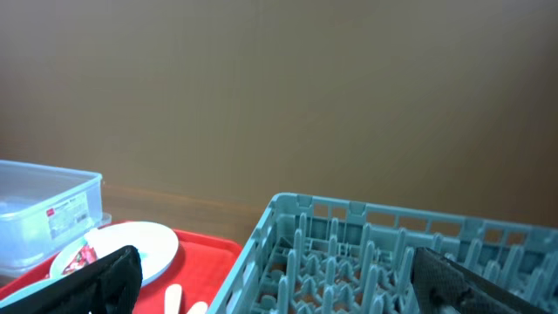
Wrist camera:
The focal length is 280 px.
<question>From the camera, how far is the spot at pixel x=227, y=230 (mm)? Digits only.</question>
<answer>588</answer>
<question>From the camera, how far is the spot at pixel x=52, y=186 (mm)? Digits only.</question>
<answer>604</answer>
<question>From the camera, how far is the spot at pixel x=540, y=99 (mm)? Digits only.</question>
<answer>510</answer>
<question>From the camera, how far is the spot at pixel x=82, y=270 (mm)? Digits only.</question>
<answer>72</answer>
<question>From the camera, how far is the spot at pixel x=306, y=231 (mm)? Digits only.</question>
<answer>543</answer>
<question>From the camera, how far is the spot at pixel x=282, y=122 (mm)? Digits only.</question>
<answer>623</answer>
